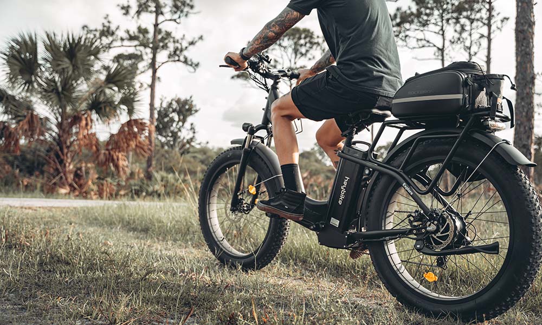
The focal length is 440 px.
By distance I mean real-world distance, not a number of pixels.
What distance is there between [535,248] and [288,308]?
1215 millimetres

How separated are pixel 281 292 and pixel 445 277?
1196 millimetres

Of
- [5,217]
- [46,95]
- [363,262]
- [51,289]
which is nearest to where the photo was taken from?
[51,289]

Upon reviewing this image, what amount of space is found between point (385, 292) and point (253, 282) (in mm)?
844

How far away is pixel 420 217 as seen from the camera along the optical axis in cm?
228

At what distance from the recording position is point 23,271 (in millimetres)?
2799

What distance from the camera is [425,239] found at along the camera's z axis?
2227 millimetres

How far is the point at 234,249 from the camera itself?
3.64 metres

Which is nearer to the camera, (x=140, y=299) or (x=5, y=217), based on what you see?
(x=140, y=299)

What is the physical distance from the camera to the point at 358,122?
2713mm

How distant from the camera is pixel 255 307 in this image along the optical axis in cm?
221

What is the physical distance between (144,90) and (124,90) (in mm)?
7515

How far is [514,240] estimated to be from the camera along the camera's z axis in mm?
2010

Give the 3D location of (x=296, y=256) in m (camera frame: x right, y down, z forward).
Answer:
(0.22, 0.80, 3.74)

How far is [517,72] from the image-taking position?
7.80 m

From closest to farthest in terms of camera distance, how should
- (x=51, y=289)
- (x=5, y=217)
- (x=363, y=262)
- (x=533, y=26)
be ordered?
(x=51, y=289) → (x=363, y=262) → (x=5, y=217) → (x=533, y=26)

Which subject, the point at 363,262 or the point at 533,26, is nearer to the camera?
the point at 363,262

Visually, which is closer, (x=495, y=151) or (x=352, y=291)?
(x=495, y=151)

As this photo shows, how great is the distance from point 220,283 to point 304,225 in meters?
0.64

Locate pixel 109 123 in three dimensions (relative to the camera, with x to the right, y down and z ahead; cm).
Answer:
(-421, -101, 1148)

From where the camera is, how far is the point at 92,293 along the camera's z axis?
7.88 feet

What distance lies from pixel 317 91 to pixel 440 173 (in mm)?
895

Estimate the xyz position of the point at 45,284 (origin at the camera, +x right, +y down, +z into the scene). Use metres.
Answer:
(-1.33, 0.72, 2.60)
